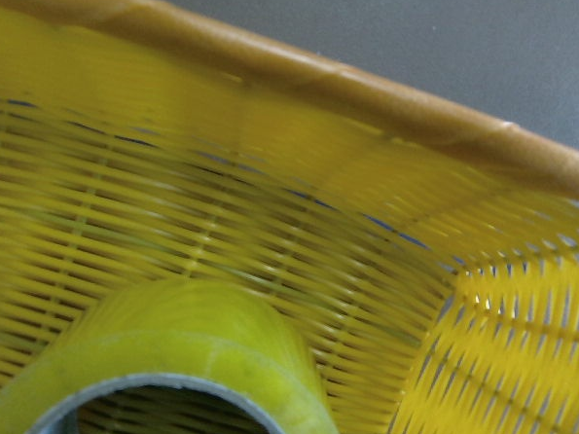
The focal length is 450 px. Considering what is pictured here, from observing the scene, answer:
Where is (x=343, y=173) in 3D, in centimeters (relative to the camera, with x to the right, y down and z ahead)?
(1.7, -1.4, 14.4)

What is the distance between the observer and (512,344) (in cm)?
15.0

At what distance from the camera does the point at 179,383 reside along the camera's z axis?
0.113m

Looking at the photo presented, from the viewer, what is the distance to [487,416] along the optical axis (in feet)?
0.490

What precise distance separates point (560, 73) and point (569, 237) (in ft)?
0.264

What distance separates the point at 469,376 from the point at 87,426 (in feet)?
0.456

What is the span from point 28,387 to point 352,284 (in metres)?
0.107

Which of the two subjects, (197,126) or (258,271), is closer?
(197,126)

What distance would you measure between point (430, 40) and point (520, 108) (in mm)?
45

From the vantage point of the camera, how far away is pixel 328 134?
0.400 feet

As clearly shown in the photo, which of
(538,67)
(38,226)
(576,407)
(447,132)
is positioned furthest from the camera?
(538,67)

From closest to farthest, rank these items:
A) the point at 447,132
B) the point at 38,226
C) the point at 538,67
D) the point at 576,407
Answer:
1. the point at 447,132
2. the point at 576,407
3. the point at 38,226
4. the point at 538,67

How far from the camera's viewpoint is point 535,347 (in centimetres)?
14.4

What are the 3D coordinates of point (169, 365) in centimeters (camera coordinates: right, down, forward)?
(-3.0, 3.7, 11.3)

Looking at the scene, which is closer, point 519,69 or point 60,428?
point 60,428

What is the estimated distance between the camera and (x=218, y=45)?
0.100m

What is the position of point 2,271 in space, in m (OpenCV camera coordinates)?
(-0.101, 0.019, 0.157)

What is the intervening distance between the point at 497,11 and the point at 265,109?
0.378ft

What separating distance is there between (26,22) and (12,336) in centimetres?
11.0

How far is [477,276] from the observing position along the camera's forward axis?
0.164m

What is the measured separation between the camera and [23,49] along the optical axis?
119mm

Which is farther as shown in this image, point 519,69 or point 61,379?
point 519,69

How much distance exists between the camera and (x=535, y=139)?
0.110 metres
